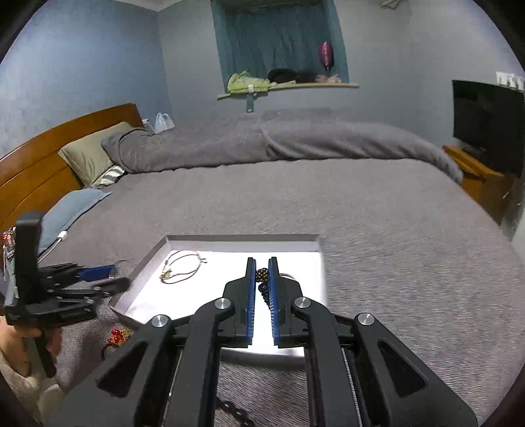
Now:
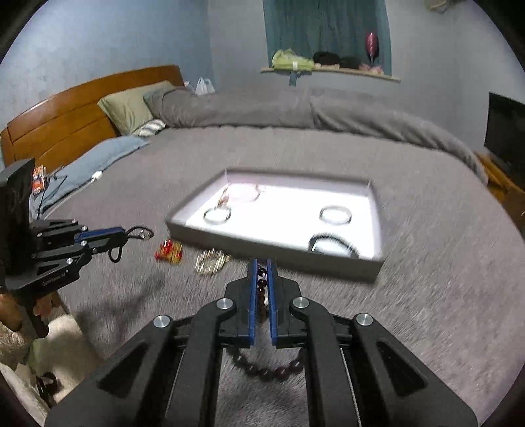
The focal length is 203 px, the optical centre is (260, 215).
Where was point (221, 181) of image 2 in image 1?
[163, 250]
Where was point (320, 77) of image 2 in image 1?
[277, 96]
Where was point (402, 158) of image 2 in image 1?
[364, 180]
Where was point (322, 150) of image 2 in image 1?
[273, 190]
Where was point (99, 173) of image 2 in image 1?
[64, 233]
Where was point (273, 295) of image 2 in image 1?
on the gripper
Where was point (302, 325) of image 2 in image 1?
on the gripper
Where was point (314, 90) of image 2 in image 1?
[269, 114]
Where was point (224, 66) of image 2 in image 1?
[182, 98]
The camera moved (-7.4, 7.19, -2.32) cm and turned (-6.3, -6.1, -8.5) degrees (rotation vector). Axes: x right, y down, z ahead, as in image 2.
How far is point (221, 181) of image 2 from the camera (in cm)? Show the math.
In image 1: (163, 250)
Lens distortion: too large to triangulate
Depth by eye ≈ 40.4 cm
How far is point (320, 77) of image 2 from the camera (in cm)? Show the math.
In image 1: (277, 96)
Lens distortion: too large to triangulate
Depth by eye ≈ 178.9 cm
